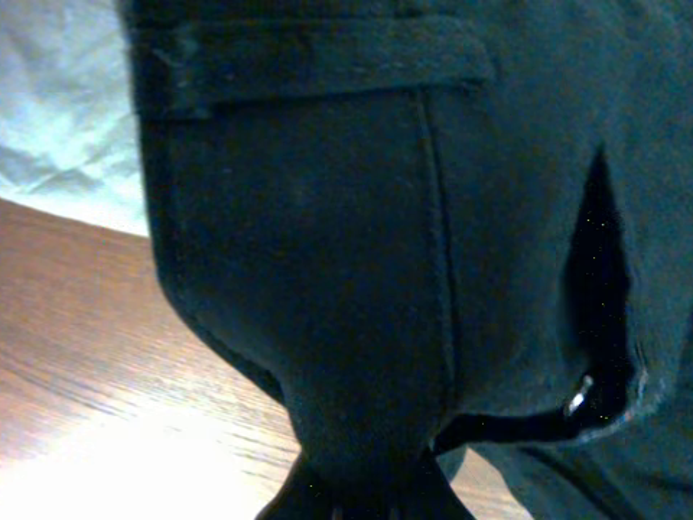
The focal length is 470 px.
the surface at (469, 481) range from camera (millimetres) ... 268
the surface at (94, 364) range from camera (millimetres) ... 341
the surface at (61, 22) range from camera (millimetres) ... 327
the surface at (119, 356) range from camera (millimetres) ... 336
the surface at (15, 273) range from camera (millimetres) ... 362
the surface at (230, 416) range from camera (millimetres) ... 311
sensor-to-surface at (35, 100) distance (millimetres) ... 335
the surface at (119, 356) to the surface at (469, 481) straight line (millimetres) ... 248
